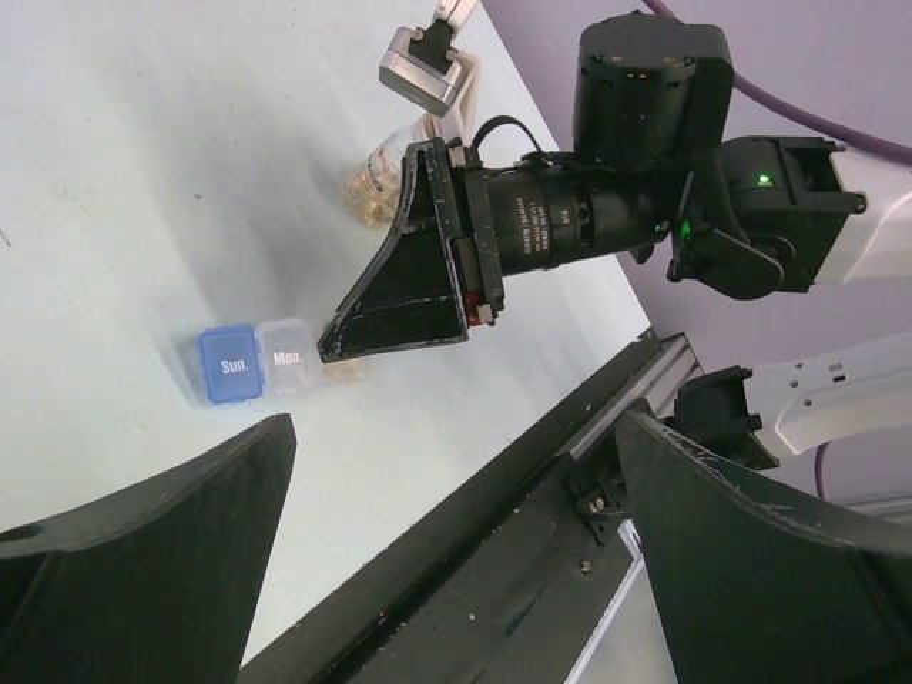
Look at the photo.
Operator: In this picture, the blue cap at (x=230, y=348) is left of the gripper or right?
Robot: left
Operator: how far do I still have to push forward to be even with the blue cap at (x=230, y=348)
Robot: 107 mm
